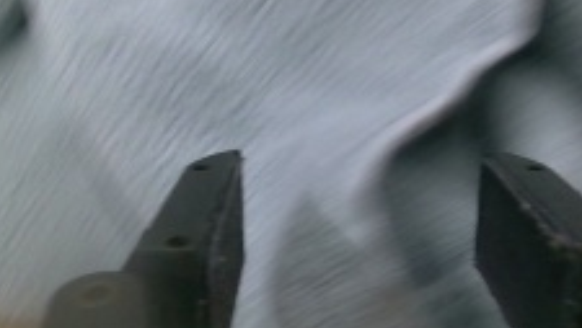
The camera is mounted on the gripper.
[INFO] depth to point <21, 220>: 8 inches
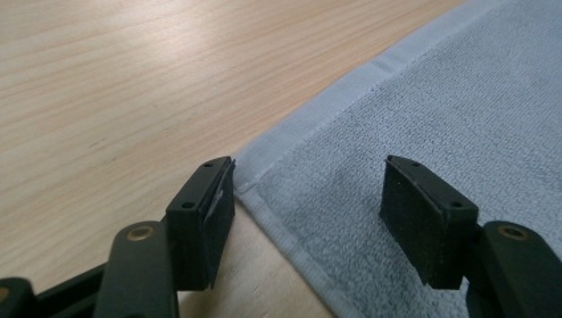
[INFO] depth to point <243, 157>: 5 inches
